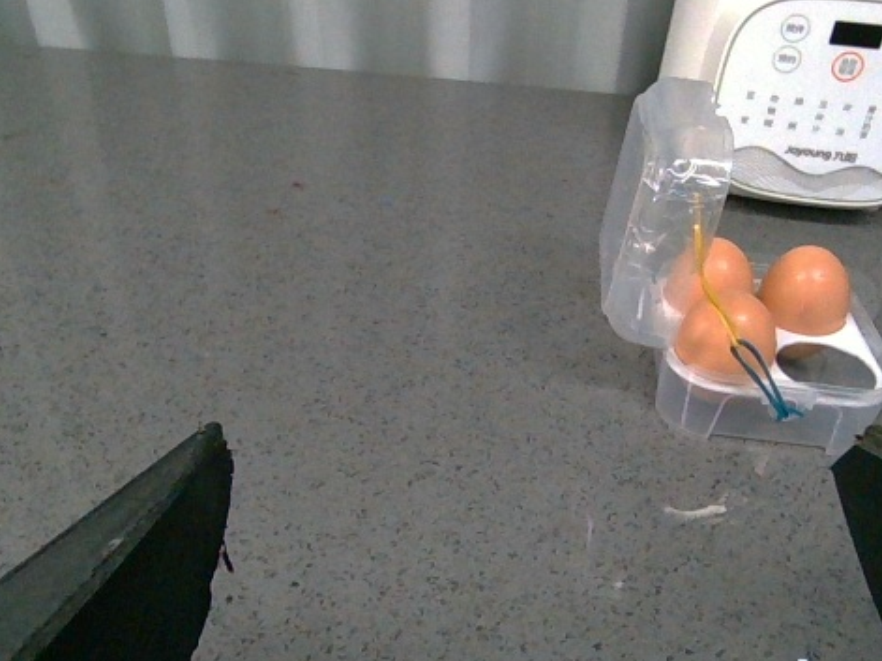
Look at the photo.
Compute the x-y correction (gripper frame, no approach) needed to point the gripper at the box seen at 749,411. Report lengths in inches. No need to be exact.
Right: 5 inches, down: 5 inches.
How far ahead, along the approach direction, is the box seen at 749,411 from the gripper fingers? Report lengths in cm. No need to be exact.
18 centimeters.
